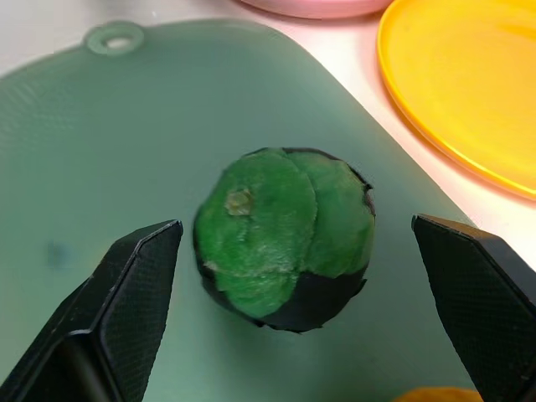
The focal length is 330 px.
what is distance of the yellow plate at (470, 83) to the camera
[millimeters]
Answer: 210
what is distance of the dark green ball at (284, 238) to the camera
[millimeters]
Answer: 94
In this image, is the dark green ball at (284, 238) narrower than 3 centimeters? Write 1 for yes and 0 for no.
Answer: 0
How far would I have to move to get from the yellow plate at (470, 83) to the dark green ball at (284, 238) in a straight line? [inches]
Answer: 7.6
